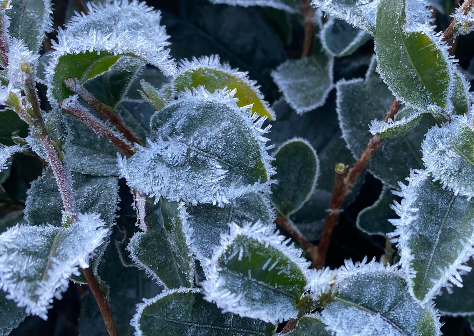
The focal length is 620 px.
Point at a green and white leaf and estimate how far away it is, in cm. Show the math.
Position in the image: (201, 150)
Edge pixels: (119, 165), (267, 140)
Size in pixels = sqrt((267 - 119)^2 + (165 - 140)^2) = 150 px
Actual size: about 4.5 cm
Depth = focal length * actual size / size in pixels = 620 * 4.5 / 150 = 18.6 cm
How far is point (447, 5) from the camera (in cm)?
27.2
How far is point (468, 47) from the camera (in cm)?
30.0
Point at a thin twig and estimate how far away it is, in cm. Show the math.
Position in the image: (102, 110)
Edge pixels: (67, 78), (142, 145)
Size in pixels = sqrt((142 - 67)^2 + (145 - 78)^2) = 101 px
Actual size: about 3.3 cm
Depth = focal length * actual size / size in pixels = 620 * 3.3 / 101 = 20.3 cm
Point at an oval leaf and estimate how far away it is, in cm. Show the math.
Position in the image: (294, 174)
Edge pixels: (285, 216), (301, 139)
Size in pixels = sqrt((301 - 285)^2 + (216 - 139)^2) = 79 px
Actual size: about 3.1 cm
Depth = focal length * actual size / size in pixels = 620 * 3.1 / 79 = 24.3 cm
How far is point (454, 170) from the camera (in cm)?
18.4
